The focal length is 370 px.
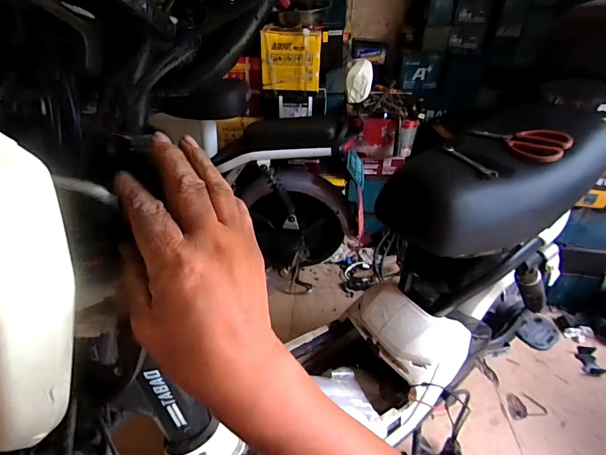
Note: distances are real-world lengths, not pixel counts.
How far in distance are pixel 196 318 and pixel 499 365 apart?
1.24 meters

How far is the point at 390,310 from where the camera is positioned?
763mm

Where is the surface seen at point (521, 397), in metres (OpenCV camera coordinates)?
(0.636, 0.495, 1.102)

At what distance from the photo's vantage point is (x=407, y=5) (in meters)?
1.50

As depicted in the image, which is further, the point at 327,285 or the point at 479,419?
the point at 327,285

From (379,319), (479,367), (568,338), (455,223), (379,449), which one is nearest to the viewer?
(379,449)

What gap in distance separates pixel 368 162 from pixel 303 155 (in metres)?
0.33

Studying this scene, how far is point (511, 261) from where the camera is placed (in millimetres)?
719

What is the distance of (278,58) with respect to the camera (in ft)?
3.89

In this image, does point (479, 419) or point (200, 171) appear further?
point (479, 419)

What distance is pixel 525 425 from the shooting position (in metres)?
1.04

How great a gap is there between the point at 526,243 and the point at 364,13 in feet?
4.28

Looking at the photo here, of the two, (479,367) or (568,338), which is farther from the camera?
(568,338)

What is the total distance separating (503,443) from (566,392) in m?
0.30

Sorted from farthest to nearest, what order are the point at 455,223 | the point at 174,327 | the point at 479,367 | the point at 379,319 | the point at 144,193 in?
the point at 479,367 > the point at 379,319 > the point at 455,223 > the point at 144,193 > the point at 174,327

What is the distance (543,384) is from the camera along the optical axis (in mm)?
1140

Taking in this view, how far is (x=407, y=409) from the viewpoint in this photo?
696 millimetres

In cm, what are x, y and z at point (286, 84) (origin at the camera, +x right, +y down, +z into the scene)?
(-5.6, -48.0, 123.1)

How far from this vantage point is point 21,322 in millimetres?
205

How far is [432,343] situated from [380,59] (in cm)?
125.1

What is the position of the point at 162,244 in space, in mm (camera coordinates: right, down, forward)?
(-84, 10, 224)

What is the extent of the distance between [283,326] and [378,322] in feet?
1.80

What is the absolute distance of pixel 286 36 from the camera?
1.15 metres
